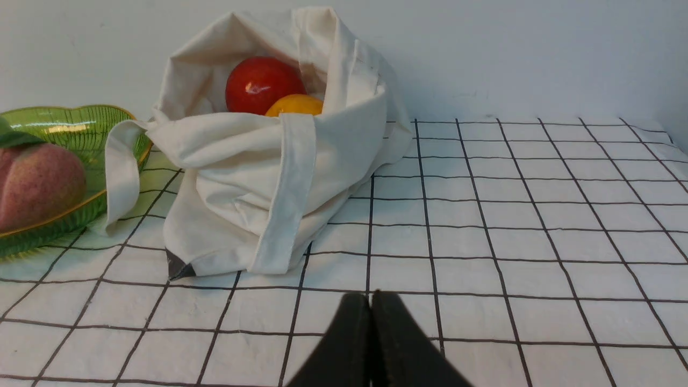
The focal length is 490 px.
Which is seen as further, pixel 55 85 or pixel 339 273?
pixel 55 85

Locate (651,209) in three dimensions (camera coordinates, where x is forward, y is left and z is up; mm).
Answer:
(460, -289, -11)

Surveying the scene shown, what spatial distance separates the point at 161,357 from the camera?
30.8 centimetres

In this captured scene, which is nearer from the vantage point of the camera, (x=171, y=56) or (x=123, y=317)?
(x=123, y=317)

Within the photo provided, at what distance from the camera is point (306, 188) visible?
14.33 inches

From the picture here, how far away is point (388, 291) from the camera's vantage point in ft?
1.194

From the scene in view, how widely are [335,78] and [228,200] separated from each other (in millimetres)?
153

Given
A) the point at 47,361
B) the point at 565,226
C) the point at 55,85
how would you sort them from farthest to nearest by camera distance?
the point at 55,85
the point at 565,226
the point at 47,361

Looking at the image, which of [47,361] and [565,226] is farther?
[565,226]

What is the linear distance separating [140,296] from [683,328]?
1.256 ft

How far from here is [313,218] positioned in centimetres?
40.0

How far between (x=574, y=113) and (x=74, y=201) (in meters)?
0.566

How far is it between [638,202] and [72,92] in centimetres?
63.1

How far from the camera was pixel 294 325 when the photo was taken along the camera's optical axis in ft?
1.094

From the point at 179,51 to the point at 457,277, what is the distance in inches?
13.16

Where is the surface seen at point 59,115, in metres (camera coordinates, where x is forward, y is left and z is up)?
(0.517, 0.301, 0.088)

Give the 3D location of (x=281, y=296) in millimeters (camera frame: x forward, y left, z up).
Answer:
(355, 46, -72)

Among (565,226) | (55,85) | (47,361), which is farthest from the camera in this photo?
(55,85)

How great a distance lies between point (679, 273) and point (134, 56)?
0.578m

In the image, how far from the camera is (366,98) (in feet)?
1.440

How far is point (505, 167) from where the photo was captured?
51.8cm

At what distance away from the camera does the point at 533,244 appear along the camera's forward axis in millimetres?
412

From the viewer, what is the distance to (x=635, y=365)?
0.312m
